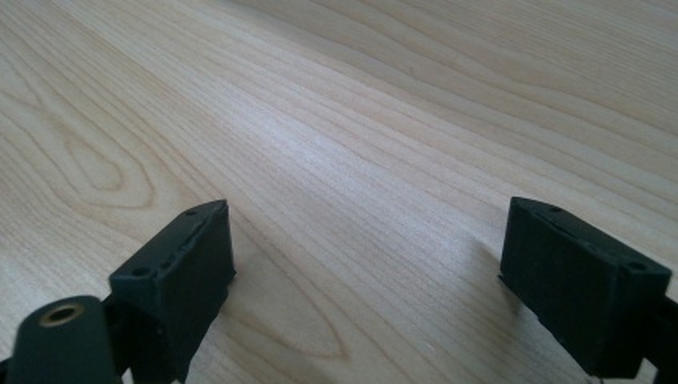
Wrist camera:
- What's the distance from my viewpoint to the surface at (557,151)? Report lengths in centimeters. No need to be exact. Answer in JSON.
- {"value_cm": 12}
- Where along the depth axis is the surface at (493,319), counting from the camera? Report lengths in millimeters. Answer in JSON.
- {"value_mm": 95}
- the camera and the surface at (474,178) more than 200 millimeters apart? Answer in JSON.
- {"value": false}
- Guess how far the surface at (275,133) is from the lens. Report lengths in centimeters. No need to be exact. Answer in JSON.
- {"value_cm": 13}
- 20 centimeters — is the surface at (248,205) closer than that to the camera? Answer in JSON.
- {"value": true}
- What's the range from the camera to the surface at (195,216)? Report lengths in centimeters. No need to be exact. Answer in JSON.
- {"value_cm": 8}
